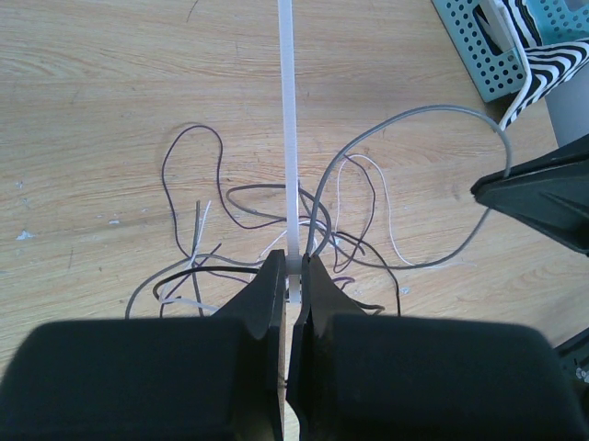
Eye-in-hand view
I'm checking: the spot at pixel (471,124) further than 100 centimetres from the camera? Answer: no
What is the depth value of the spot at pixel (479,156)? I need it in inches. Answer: It's 22.1 inches away.
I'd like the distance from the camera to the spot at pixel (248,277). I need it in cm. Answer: About 37.0 centimetres from the camera.
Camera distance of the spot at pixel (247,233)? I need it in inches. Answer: Close to 14.8 inches.
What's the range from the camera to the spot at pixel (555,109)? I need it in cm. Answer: Roughly 71.1 centimetres from the viewpoint.
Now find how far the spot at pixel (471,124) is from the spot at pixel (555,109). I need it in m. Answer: Roughly 0.290 metres.
